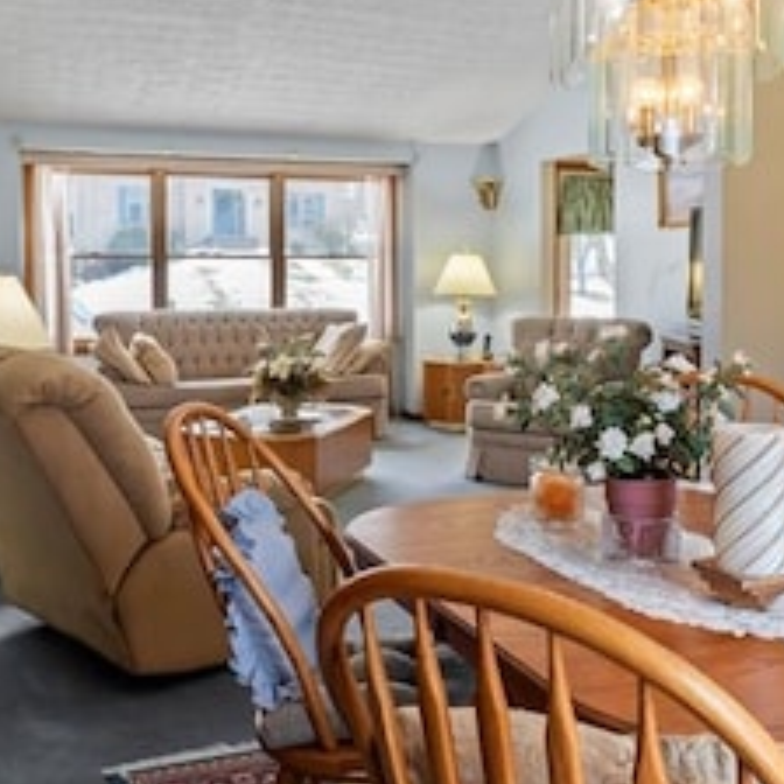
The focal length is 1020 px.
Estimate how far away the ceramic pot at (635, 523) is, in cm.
169.0
